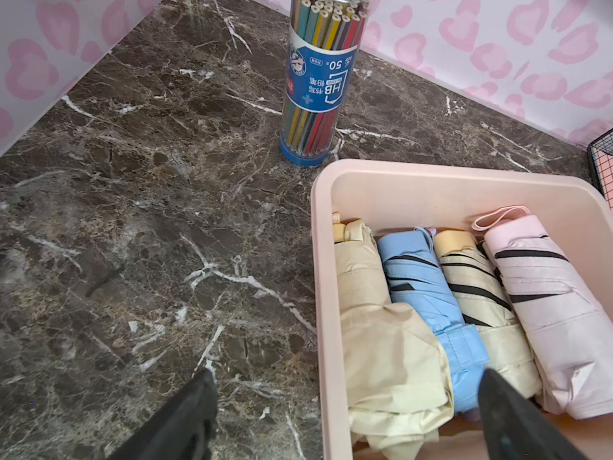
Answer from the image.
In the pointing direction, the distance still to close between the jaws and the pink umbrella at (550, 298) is 5.4 inches.
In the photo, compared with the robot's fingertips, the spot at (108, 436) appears lower.
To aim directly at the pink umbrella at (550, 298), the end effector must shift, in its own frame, down.
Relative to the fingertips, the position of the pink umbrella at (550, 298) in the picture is higher.
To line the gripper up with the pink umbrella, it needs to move 6.9 inches to the right.
